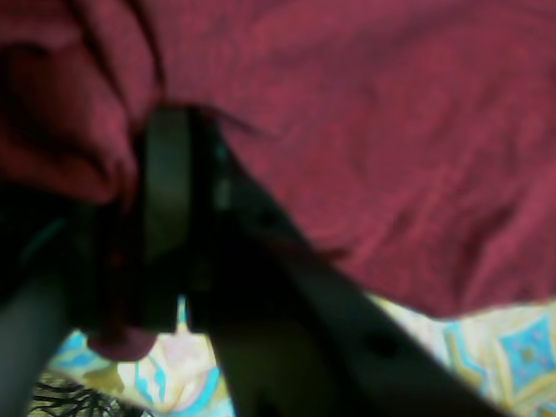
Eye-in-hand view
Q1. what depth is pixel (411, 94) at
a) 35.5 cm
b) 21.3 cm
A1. b

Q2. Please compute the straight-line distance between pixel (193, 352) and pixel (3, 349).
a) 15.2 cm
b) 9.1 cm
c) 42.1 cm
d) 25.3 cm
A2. a

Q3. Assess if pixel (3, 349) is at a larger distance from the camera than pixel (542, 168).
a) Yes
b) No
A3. b

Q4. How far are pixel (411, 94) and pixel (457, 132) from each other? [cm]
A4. 2.6 cm

